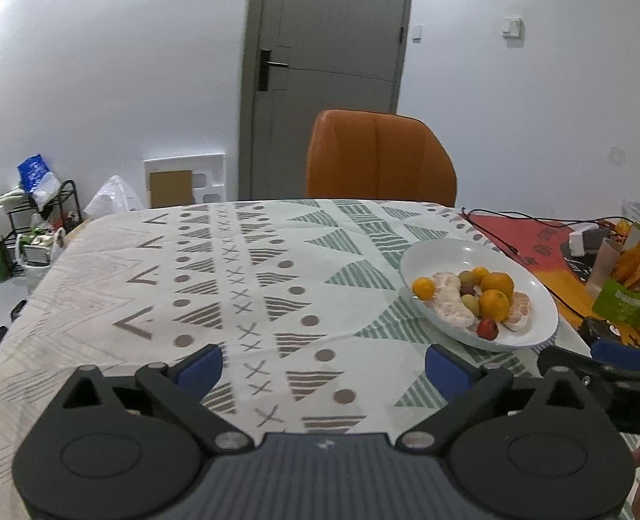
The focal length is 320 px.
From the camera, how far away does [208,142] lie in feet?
5.078

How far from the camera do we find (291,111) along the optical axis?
1.574m

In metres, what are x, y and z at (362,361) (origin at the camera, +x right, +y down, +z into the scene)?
(0.037, 0.090, 0.270)

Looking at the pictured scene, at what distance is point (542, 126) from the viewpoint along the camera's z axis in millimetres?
786

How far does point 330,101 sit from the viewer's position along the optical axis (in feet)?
5.222

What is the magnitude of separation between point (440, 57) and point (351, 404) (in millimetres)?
1579

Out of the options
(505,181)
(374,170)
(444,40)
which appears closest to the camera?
(374,170)

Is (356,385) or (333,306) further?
(333,306)

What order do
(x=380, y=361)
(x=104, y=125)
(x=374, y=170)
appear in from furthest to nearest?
(x=104, y=125) > (x=374, y=170) > (x=380, y=361)

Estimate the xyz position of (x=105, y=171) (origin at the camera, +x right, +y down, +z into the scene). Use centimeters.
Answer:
(-119.7, -50.6, 143.2)

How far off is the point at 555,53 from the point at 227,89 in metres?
1.475

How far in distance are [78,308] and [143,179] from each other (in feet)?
5.003

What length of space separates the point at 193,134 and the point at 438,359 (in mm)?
1710

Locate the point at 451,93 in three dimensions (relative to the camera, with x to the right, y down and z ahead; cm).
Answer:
(59.0, -76.3, 121.1)

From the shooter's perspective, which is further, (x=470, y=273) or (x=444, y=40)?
(x=444, y=40)

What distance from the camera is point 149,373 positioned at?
8.2 centimetres

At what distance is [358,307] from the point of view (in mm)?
331

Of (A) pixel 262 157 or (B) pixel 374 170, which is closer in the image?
(B) pixel 374 170

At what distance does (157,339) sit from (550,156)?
3.618ft

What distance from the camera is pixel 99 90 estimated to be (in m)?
1.199

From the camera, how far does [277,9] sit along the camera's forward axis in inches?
49.10

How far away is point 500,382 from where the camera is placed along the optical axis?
0.077 meters

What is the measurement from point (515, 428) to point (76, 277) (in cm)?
44.8
